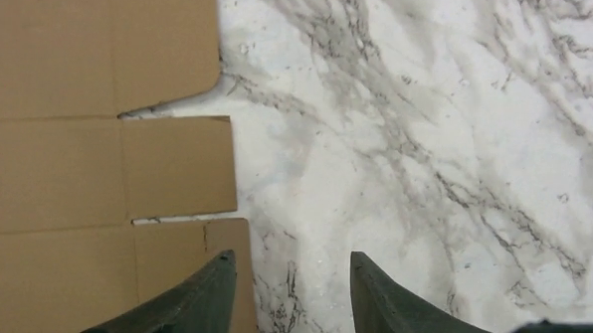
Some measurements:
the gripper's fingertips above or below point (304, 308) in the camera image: above
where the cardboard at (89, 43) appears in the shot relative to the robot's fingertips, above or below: above
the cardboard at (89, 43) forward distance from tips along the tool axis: 5.1 in
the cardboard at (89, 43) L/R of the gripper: left
